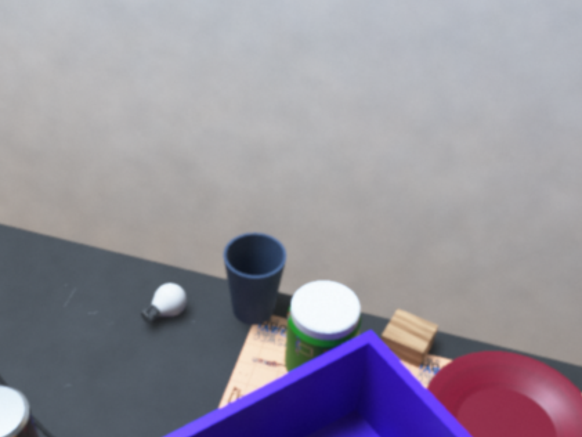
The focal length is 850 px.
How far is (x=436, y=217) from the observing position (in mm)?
1302

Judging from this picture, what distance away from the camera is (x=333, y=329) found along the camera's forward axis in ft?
2.836

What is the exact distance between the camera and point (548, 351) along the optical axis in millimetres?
1425

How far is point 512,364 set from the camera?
0.956m

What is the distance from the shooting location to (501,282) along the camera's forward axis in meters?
1.353

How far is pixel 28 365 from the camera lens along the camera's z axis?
36.83 inches

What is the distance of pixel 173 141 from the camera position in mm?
1344

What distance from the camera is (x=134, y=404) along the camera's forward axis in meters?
0.906

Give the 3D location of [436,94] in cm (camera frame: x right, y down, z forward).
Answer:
(19.1, -16.2, 116.4)
